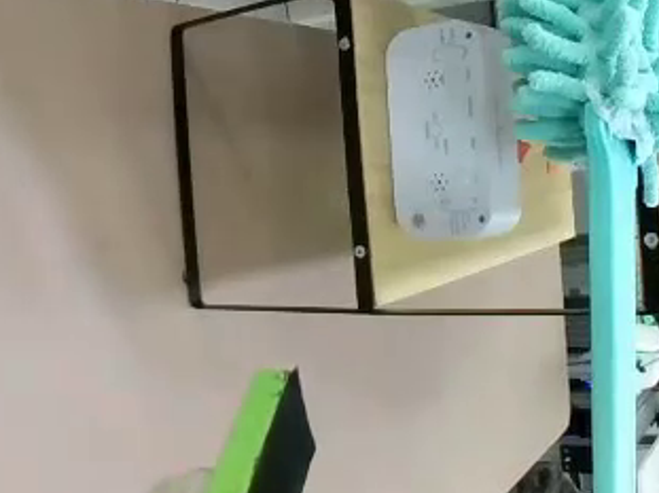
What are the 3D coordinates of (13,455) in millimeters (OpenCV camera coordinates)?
(-194, 129, 432)

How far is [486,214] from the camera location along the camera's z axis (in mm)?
446

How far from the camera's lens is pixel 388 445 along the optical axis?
0.776 meters

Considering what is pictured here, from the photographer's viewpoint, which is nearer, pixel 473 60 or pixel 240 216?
pixel 473 60

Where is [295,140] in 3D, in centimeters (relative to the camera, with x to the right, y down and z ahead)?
(-3.0, -9.2, 66.7)

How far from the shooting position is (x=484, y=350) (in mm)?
964

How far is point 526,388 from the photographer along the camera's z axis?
3.554ft

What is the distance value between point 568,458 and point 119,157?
198.2cm

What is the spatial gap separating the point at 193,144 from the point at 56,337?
18.1cm

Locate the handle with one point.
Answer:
(611, 371)

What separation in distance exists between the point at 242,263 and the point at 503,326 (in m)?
0.517

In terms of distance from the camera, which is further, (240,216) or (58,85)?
(240,216)

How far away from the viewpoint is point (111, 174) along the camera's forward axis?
1.646ft

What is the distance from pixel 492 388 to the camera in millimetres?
985

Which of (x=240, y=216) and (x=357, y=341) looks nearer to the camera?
(x=240, y=216)

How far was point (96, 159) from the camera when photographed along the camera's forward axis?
49.0 cm

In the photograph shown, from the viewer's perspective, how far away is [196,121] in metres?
0.567

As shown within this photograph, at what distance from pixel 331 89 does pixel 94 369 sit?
35.4 cm
